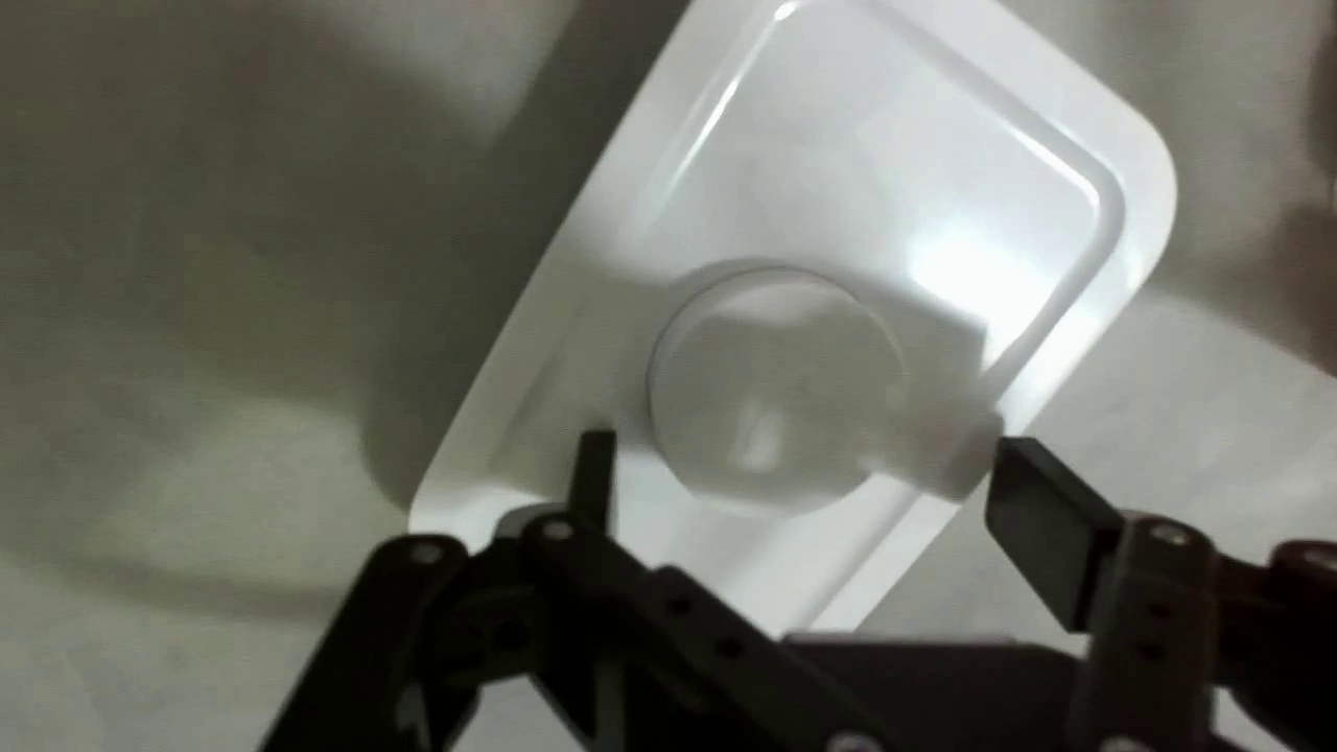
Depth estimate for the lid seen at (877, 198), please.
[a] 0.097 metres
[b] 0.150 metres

[b] 0.150 metres

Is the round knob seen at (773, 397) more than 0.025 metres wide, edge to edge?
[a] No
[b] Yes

[b] Yes

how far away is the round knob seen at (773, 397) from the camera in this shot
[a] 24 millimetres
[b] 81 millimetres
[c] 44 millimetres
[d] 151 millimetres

[d] 151 millimetres

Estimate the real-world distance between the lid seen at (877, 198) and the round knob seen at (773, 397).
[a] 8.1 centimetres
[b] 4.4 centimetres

[b] 4.4 centimetres

